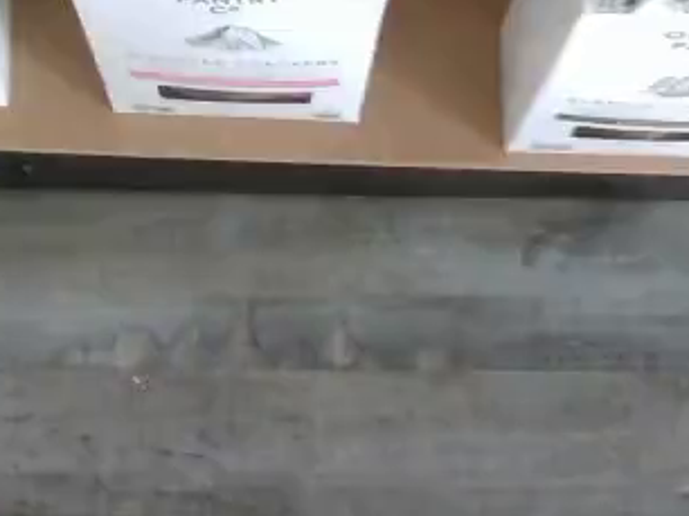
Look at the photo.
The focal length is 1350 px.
[request] Give me the range from the camera to the spot at (106, 46). Tell me briefly.
[reply] It's roughly 0.570 metres from the lens.
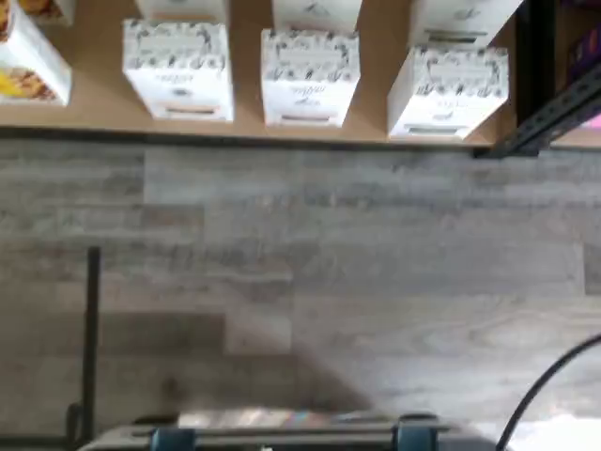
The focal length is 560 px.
[request] Give me the range from the camera to the spot at (175, 286). Tell me briefly.
[reply] It's roughly 0.908 metres from the lens.
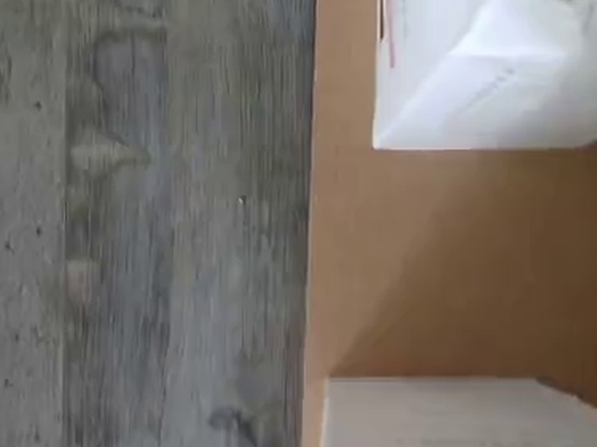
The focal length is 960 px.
[request] Give me the range from the camera to the spot at (123, 0). Tell me briefly.
[reply] It's roughly 0.375 metres from the lens.
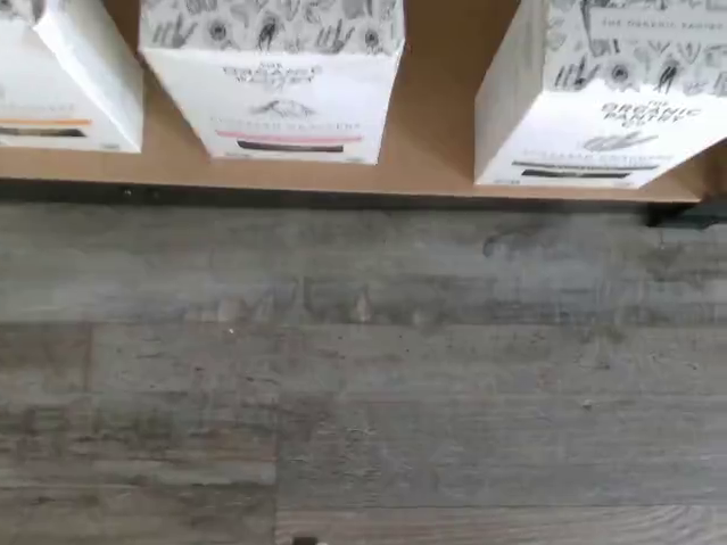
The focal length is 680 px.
[request] Give me the range from the camera to the spot at (411, 24). Tell me briefly.
[reply] It's roughly 0.517 metres from the lens.
